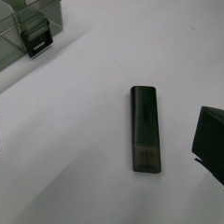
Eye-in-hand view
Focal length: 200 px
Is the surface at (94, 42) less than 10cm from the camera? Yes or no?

No

